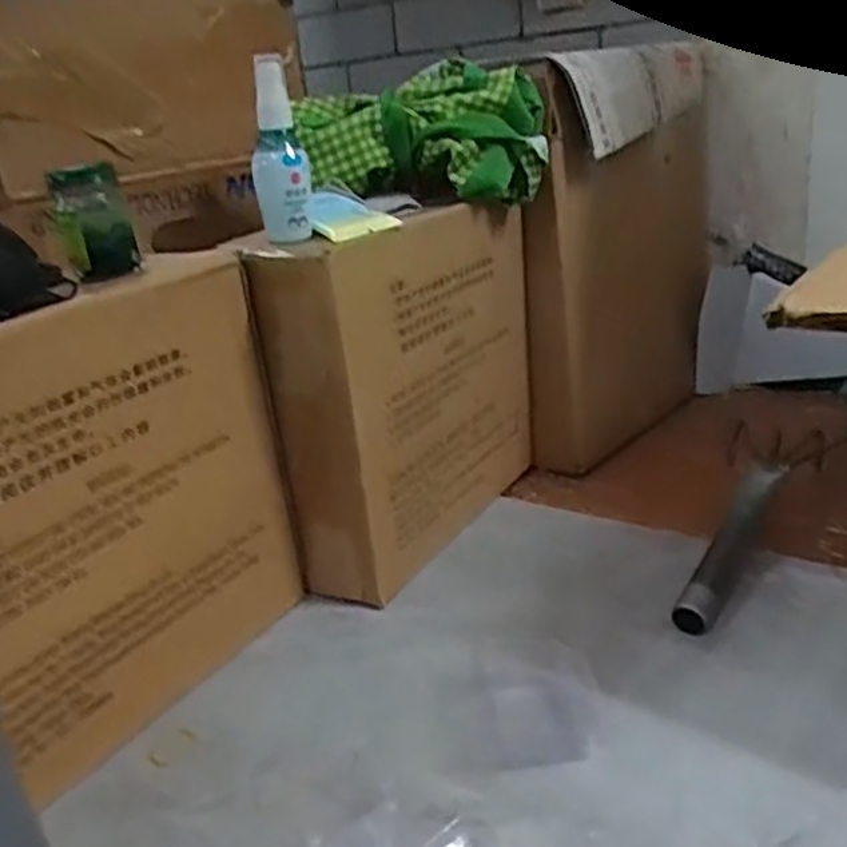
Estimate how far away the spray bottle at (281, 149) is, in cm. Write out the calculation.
Edge pixels: (266, 54), (290, 243)
Real size ≈ 13.0 cm
Apparent size = √((290 − 266)² + (243 − 54)²) = 191 px
Focal length ≈ 870 px
Distance from the camera = focal length × real size ÷ apparent size = 870 × 13.0 ÷ 191 = 59.2 cm
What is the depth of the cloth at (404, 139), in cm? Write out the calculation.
Edge pixels: (294, 122), (545, 134)
Real size ≈ 20.8 cm
Apparent size = √((545 − 294)² + (134 − 122)²) = 251 px
Distance from the camera = focal length × real size ÷ apparent size = 870 × 20.8 ÷ 251 = 72.1 cm
